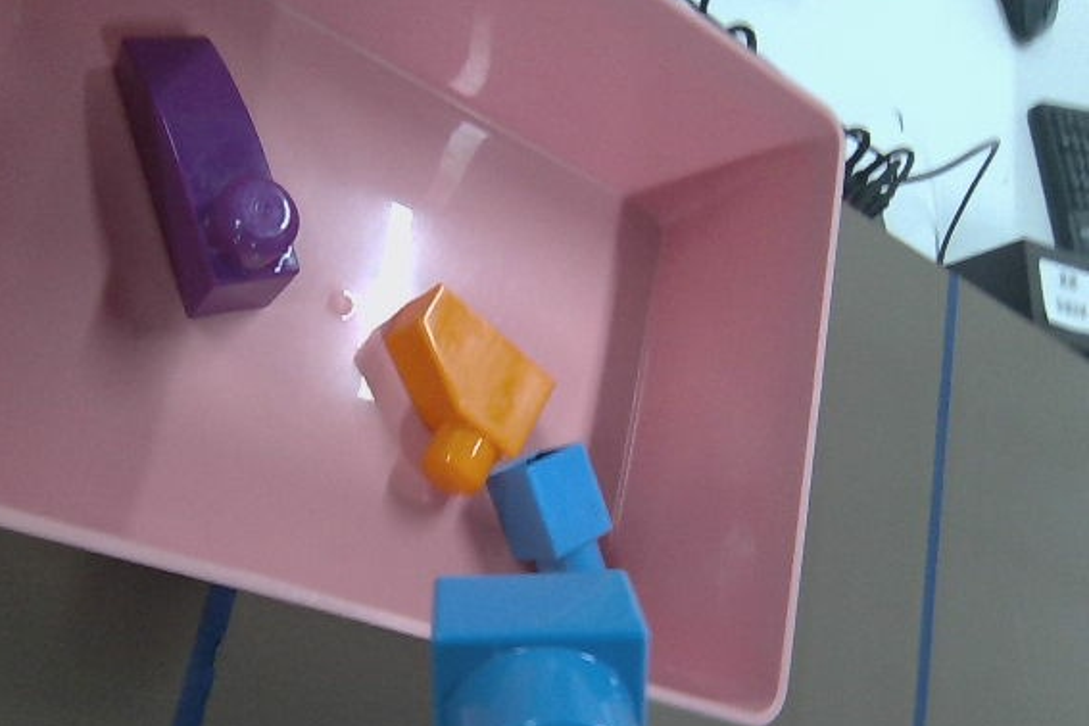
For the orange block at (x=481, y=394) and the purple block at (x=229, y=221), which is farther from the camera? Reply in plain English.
Checking the orange block at (x=481, y=394) against the purple block at (x=229, y=221), the farther from the camera turns out to be the orange block.
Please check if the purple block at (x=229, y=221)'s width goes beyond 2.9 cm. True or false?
True.
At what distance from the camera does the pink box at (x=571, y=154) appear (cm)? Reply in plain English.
Judging by eye, the pink box at (x=571, y=154) is 41.0 cm from the camera.
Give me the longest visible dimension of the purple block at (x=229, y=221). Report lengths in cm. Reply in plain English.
Measured along its longest side, the purple block at (x=229, y=221) is about 9.7 cm.
